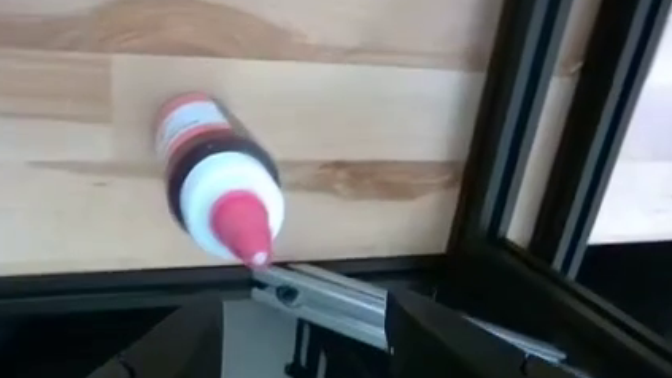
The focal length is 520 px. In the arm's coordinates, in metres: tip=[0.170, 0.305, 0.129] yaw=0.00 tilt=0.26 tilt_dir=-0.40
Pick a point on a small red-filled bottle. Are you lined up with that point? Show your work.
Small red-filled bottle: at (226, 196)
Where the gripper would land: (272, 237)
Error right in the picture ≈ -0.012 m
Error up in the picture ≈ 0.011 m
Picture right, in the arm's axes = (cos(yaw), sin(yaw)) = (cos(0.00), sin(0.00)) = (1.000, 0.000)
Picture up, in the arm's axes = (-sin(yaw), cos(yaw)) = (0.000, 1.000)
Move = error right * picture right + error up * picture up = -0.012 * (1.000, 0.000) + 0.011 * (0.000, 1.000) = (-0.012, 0.011) m
New position = tip + move = (0.170, 0.305) + (-0.012, 0.011) = (0.158, 0.316) m
Distance to move = sqrt((-0.012)^2 + 0.011^2) = 0.016 m
Lined up (within 0.02 m)? 0.016 < 0.02, so yes
